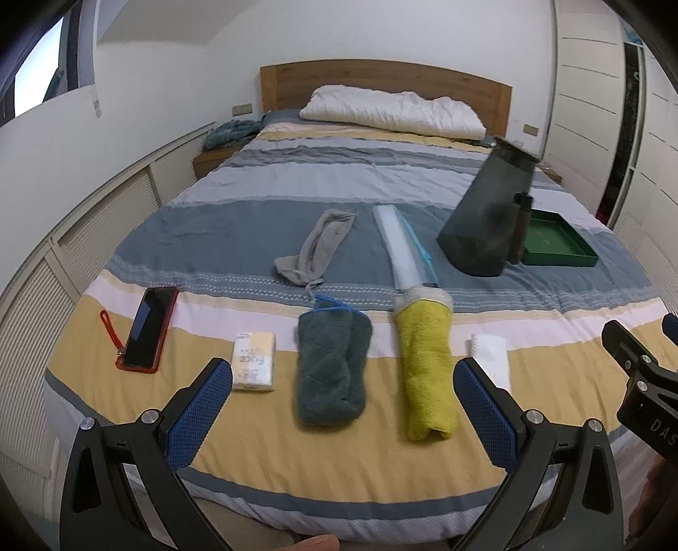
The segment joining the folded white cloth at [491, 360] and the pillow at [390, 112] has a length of 133.6 cm.
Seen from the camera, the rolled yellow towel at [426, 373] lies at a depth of 24.4 cm.
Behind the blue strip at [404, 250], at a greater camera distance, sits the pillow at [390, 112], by 69.3 cm.
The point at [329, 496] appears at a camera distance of 19.8 cm.
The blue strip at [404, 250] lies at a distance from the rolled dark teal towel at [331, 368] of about 27.9 cm.
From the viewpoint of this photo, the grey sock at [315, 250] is 46.6 cm away.
